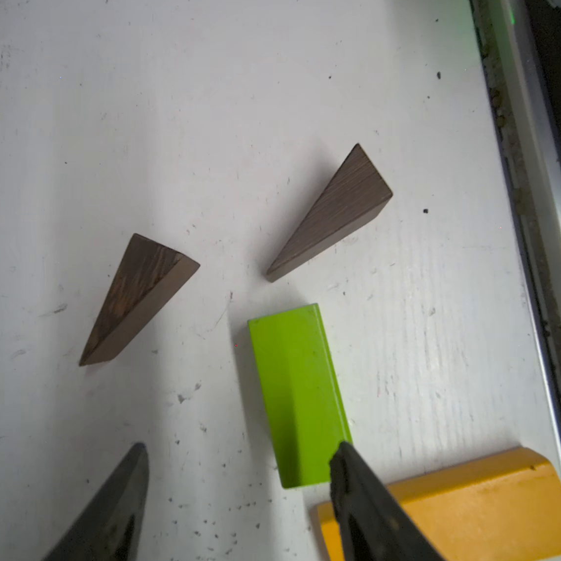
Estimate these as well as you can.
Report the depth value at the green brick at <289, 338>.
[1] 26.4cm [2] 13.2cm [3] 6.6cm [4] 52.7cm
[2]
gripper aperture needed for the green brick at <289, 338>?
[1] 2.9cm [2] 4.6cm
[1]
